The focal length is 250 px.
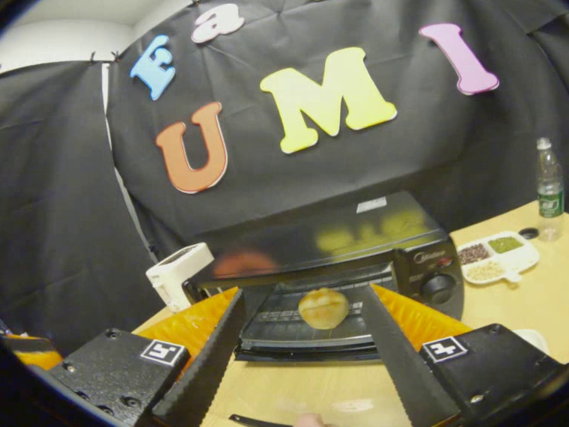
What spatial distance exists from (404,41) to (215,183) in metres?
0.849

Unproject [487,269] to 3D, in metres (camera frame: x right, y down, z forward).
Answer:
(0.385, 0.133, 0.328)

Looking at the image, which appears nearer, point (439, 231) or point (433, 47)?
point (439, 231)

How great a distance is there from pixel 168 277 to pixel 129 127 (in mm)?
736

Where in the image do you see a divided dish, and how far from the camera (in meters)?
[499, 257], 0.333 meters

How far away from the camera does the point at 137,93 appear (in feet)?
2.636

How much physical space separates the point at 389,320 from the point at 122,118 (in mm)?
1190

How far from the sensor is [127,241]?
2.642 feet

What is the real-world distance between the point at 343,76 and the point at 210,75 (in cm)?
47.4

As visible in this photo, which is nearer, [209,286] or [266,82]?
[209,286]

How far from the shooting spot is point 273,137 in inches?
27.62

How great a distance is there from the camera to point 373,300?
127 millimetres

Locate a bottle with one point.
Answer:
[549,189]

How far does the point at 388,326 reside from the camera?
0.096 m

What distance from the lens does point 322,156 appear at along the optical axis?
67.1 centimetres

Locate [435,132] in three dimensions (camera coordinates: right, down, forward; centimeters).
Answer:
(43.4, -25.9, 56.0)

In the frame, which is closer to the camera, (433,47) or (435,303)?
(435,303)

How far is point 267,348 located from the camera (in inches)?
13.31

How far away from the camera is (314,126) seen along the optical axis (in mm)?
658
